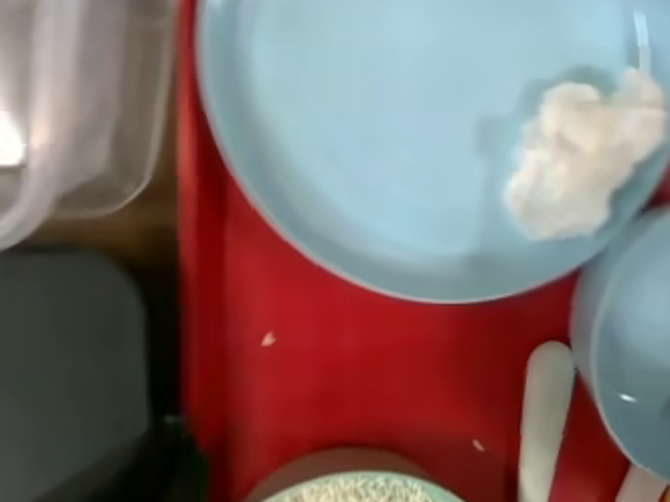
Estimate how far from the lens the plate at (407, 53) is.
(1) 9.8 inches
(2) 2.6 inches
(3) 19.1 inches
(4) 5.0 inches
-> (1)
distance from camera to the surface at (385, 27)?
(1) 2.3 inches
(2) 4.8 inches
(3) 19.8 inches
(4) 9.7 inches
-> (4)
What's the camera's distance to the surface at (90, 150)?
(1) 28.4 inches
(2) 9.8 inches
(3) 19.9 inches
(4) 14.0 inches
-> (2)
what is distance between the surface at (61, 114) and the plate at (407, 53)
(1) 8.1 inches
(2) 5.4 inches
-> (2)
